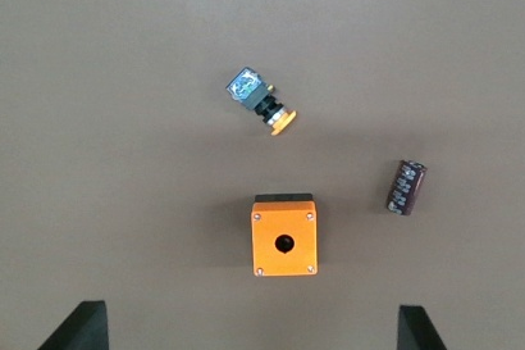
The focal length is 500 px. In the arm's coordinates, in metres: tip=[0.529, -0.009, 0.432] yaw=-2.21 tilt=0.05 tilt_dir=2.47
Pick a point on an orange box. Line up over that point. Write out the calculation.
Orange box: at (282, 218)
Spot straight below the gripper: (277, 130)
Offset right in the picture ≈ 0.005 m
Offset up in the picture ≈ -0.095 m
Picture right, in the arm's axes = (cos(yaw), sin(yaw)) = (cos(-2.21), sin(-2.21)) = (-0.597, -0.803)
Picture up, in the arm's axes = (-sin(yaw), cos(yaw)) = (0.803, -0.597)
Move = offset right * picture right + offset up * picture up = 0.005 * (-0.597, -0.803) + (-0.095) * (0.803, -0.597) = (-0.079, 0.053) m
Target = tip + move = (0.529, -0.009) + (-0.079, 0.053) = (0.450, 0.044) m
Length of the move = sqrt((-0.079)^2 + 0.053^2) = 0.095 m
Already lined up (within 0.02 m)? 0.095 >= 0.02, so no
